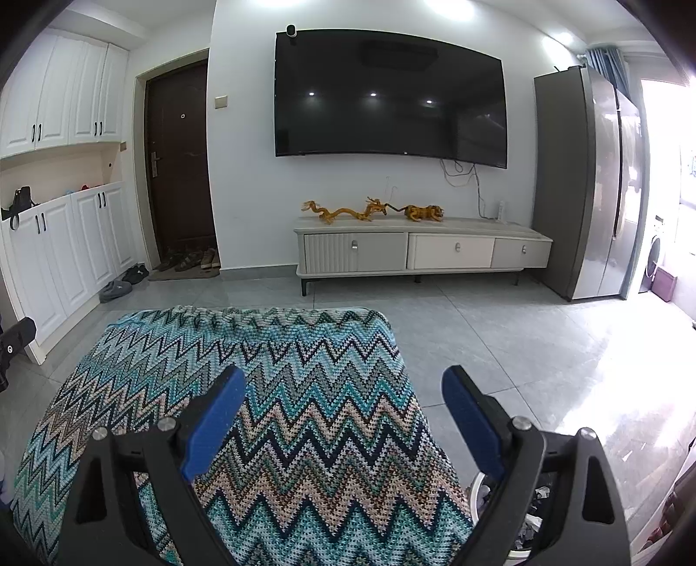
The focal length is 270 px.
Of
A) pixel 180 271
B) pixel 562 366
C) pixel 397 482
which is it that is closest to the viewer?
pixel 397 482

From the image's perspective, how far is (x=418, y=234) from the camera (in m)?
1.473

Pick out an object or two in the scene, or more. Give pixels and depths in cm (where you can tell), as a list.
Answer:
- TV (387, 94): 127.6 cm
- cabinet (422, 248): 151.6 cm
- white bin (529, 514)

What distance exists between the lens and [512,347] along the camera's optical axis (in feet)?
3.532

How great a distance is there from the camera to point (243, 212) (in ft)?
5.306

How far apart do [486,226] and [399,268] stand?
2.333 ft

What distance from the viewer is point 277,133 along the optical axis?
1.343 metres

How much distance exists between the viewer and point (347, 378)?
13.68 inches

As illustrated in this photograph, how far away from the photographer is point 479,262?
1.578 meters

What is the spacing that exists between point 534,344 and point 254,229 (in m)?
1.797

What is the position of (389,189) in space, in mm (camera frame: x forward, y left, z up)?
(1602, -291, 662)

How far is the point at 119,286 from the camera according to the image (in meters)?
1.634

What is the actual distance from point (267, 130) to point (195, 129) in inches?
42.43

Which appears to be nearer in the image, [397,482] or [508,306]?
[397,482]

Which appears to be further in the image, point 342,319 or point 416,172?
point 416,172

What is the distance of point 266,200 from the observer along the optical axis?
1.588 metres

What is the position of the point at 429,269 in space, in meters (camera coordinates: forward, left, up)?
(1.581, -0.522, 0.146)

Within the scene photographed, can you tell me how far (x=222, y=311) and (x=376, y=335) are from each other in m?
0.299
